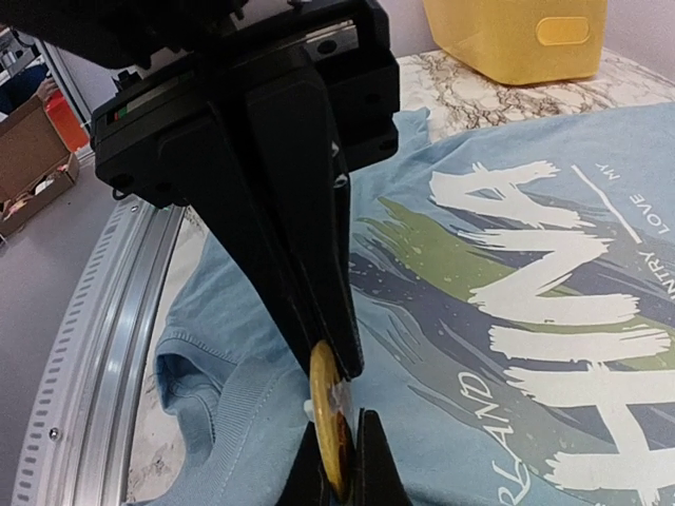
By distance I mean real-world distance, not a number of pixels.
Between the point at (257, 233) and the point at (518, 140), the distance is 29.5 centimetres.
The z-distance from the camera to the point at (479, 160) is 28.3 centimetres.
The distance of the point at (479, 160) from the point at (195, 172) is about 26.0 centimetres.
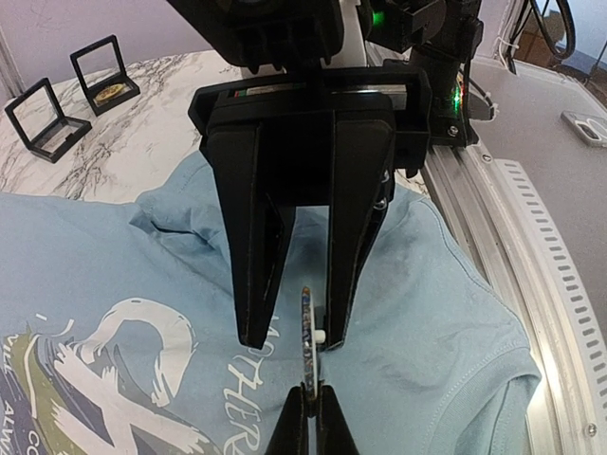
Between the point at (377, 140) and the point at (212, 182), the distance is 18.5 centimetres.
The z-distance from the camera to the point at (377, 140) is 10.2 centimetres.
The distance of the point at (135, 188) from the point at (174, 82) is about 20.2 centimetres.
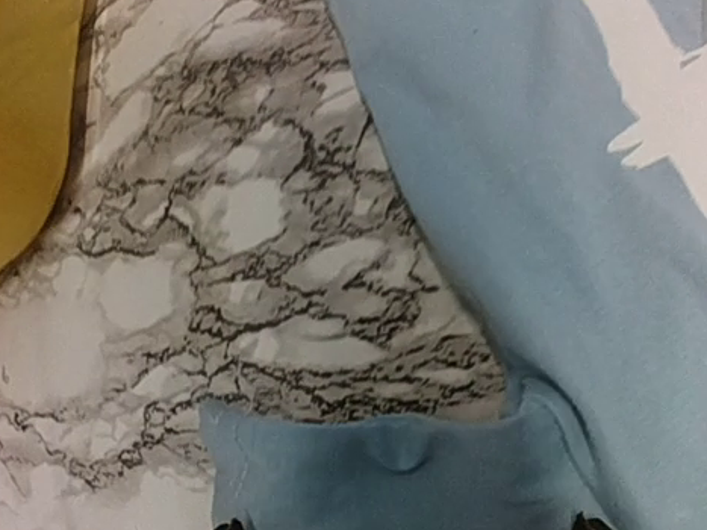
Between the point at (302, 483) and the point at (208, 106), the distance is 11.7 centimetres.
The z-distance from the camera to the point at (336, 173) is 13.5 centimetres.
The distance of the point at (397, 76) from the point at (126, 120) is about 10.3 centimetres.
